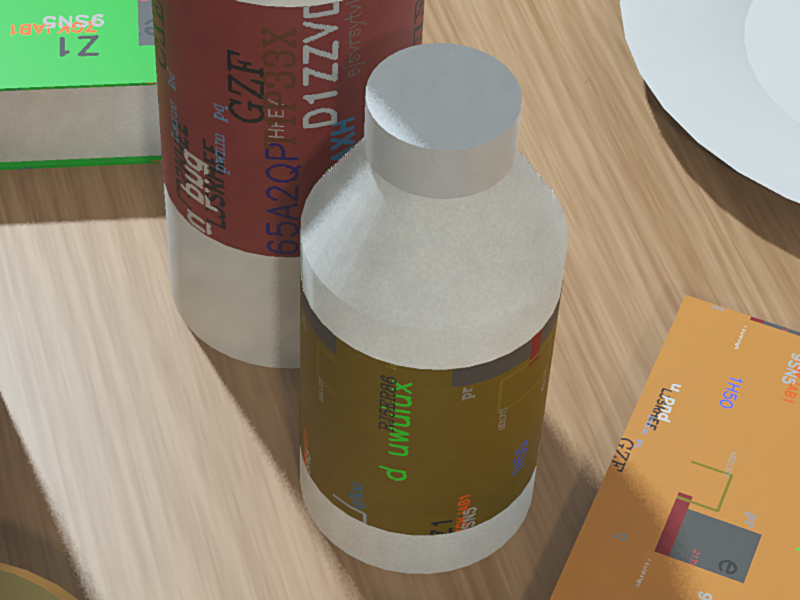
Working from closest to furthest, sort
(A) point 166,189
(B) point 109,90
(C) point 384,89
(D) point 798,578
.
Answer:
(C) point 384,89
(D) point 798,578
(A) point 166,189
(B) point 109,90

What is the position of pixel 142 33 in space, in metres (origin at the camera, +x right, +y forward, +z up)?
(-0.067, 0.551, 0.069)

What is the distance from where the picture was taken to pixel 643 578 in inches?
18.17

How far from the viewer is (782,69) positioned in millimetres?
589

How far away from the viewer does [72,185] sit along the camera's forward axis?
55.4cm

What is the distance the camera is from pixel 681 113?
560 millimetres

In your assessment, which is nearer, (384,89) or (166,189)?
(384,89)

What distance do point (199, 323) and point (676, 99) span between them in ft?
0.473

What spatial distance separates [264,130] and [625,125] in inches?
5.97

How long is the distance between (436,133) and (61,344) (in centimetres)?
15.6

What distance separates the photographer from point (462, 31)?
600mm

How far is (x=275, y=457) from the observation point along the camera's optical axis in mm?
498

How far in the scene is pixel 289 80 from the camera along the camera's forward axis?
44.5 cm

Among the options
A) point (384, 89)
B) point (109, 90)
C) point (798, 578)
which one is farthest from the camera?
point (109, 90)

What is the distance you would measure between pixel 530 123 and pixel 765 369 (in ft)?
0.363

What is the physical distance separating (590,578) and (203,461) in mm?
97

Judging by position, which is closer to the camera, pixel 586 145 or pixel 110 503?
pixel 110 503

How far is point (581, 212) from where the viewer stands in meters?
0.555

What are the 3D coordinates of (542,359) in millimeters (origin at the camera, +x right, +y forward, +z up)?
(30, 442, -12)

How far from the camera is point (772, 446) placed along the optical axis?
48.7 centimetres

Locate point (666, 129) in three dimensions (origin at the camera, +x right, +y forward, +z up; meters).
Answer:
(0.073, 0.577, 0.046)

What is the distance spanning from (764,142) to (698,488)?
119mm
